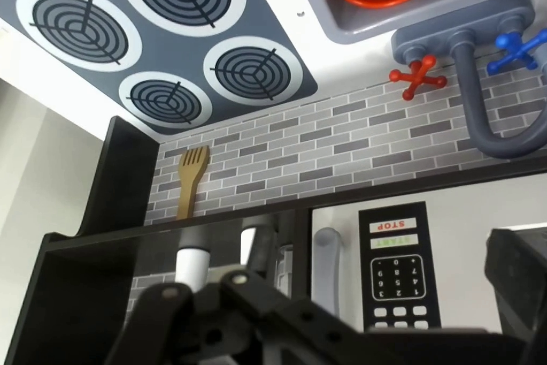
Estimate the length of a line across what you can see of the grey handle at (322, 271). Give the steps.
Actual span ≈ 1.9 cm
Edges: (311, 271), (339, 272)
Span in the image = √((339 − 311)² + (272 − 271)²) = 28 px
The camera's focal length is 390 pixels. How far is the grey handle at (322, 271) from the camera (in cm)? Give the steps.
Depth = focal length × actual span ÷ span in the image = 390 × 1.9 ÷ 28 = 26.5 cm
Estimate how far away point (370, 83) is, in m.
0.473
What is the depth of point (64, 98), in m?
0.519
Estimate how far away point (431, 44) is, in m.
0.388
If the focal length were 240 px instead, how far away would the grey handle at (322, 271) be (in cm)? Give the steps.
Depth = focal length × actual span ÷ span in the image = 240 × 1.9 ÷ 28 = 16.3 cm
